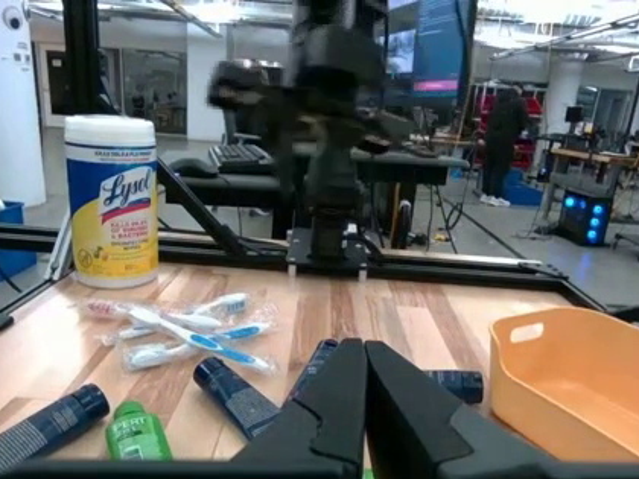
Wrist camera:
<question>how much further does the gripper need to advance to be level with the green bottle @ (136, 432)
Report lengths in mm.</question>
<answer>185 mm.</answer>
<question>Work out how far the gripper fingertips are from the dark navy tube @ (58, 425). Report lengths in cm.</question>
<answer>It measures 32.5 cm.</answer>
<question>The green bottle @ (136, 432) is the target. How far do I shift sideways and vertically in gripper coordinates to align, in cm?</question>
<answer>It's 13.6 cm left and 16.6 cm down in the gripper's frame.</answer>
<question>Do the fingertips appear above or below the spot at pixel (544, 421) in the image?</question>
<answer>In the image, the fingertips are above the spot at pixel (544, 421).</answer>
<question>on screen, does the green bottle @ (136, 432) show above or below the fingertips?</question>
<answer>The green bottle @ (136, 432) appears below the fingertips in the photo.</answer>
